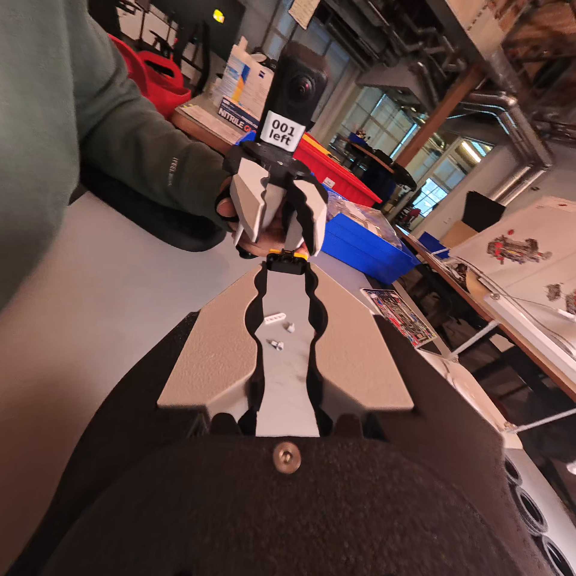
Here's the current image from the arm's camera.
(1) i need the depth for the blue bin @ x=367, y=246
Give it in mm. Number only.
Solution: 580
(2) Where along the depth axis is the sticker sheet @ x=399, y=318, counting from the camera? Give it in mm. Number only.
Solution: 559
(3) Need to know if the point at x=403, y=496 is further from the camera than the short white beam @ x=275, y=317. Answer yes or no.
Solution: no
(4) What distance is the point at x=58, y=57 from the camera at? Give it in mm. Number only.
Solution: 188
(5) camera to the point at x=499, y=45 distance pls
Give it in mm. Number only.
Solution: 2954
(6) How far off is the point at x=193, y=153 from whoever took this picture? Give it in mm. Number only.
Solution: 294
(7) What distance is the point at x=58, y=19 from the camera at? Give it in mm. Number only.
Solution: 182
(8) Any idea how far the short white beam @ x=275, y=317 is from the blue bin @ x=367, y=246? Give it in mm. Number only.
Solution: 366
